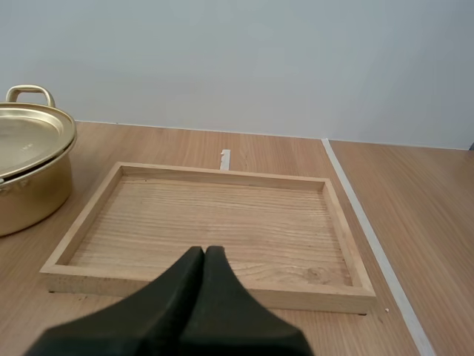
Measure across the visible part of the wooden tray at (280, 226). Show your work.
True span ~ 26.0 cm
Opposite edges: (71, 225), (355, 247)
Span in pixels = sqrt((355 - 71)**2 + (247 - 225)**2) = 285 px
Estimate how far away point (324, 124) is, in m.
0.474
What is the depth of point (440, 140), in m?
0.487
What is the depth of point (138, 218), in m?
0.294
